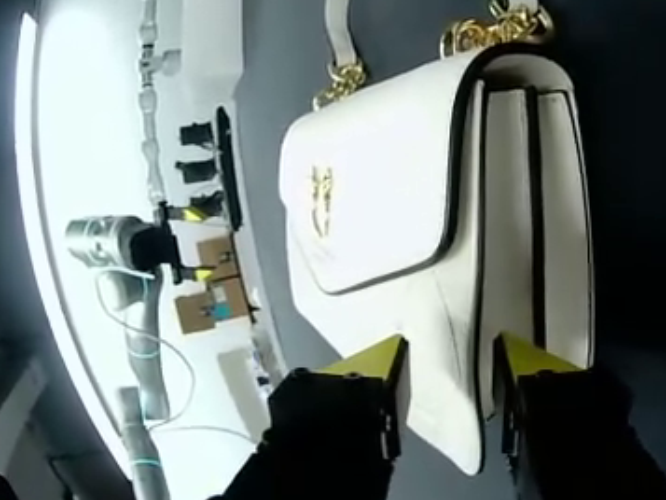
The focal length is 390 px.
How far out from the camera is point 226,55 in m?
0.771

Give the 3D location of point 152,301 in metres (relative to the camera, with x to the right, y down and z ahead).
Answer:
(-0.434, 0.131, 0.863)

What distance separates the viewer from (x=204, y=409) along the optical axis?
3.321 m

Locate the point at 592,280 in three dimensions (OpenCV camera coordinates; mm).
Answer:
(80, 12, 104)

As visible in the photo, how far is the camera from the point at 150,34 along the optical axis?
6.569 ft

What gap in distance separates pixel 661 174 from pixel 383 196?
9.0 centimetres

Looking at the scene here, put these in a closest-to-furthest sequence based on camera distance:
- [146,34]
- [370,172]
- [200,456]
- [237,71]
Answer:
1. [370,172]
2. [237,71]
3. [146,34]
4. [200,456]

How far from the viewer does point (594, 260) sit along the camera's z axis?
10.7cm

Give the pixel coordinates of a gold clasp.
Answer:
(319, 194)

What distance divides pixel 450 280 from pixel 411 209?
0.98 inches

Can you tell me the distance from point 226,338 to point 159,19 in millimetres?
2668

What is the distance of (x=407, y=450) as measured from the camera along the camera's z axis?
33.8 centimetres

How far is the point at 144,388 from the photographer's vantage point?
3.062 ft

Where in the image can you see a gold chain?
[495,28]

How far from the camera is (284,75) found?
451mm

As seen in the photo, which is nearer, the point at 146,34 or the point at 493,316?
the point at 493,316

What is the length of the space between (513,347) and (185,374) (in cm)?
353.4

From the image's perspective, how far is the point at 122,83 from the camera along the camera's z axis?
2637mm

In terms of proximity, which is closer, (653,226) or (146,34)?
(653,226)
